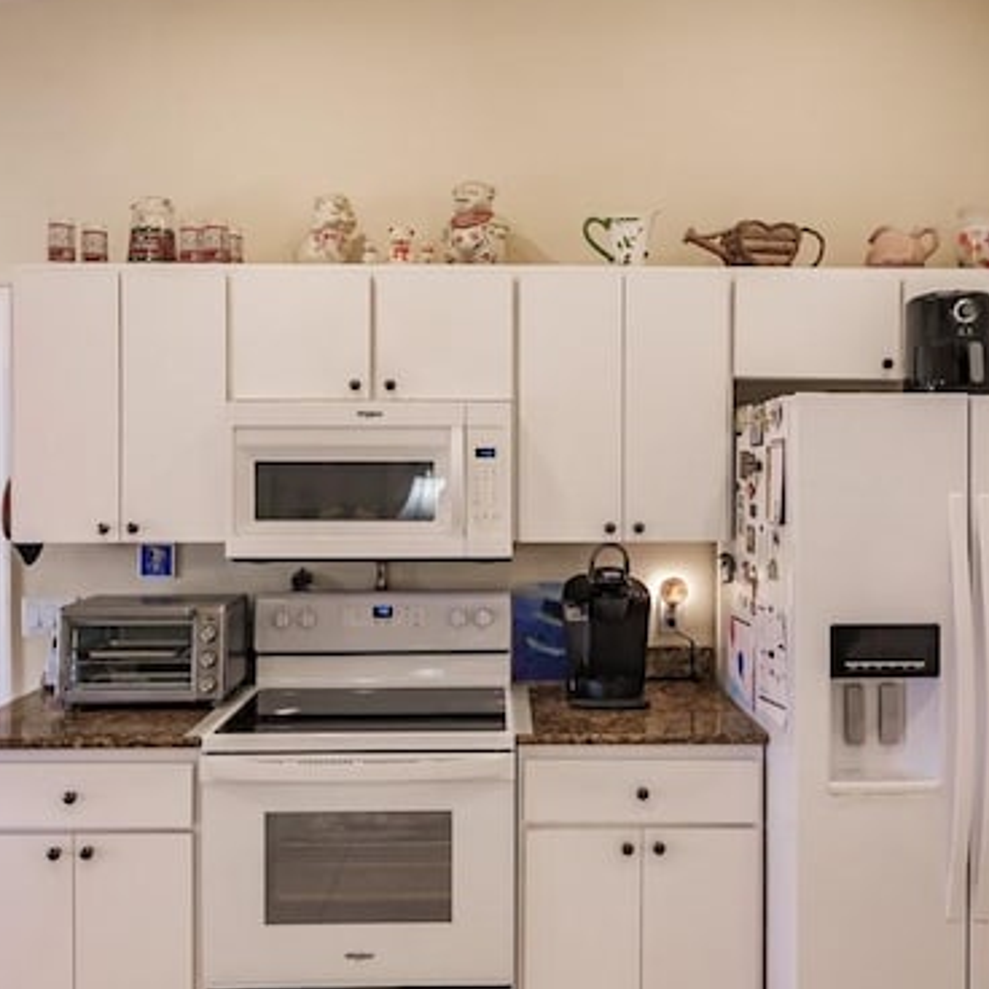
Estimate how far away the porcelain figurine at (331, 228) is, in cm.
282.0
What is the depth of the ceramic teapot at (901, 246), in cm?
282.0
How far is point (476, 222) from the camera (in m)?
2.80
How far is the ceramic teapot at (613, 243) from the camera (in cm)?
277.9
